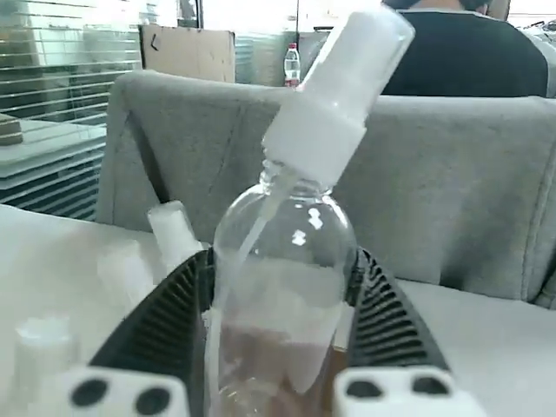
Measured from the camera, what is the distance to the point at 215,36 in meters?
1.206

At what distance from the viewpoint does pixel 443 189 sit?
1.064ft

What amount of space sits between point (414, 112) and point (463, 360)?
196mm

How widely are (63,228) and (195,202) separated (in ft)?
0.681

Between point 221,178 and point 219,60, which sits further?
point 219,60

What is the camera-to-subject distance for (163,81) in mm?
392

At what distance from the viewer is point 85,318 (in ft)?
1.150

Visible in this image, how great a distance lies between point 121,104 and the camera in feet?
1.360

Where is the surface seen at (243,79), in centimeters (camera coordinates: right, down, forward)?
(-17.4, -52.9, 160.4)

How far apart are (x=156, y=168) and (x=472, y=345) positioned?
1.159ft

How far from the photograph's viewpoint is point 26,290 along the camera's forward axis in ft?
1.274

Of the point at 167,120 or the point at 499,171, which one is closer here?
the point at 499,171

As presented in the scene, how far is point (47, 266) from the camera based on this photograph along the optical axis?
16.95 inches

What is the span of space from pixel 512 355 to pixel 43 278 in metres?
0.446

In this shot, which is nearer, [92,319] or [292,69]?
[92,319]

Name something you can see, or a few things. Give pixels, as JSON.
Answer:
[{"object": "bottle", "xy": [283, 230]}]

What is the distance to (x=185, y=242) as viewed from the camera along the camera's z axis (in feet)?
0.649

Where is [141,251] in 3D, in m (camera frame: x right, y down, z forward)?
(-0.170, 0.050, 0.460)
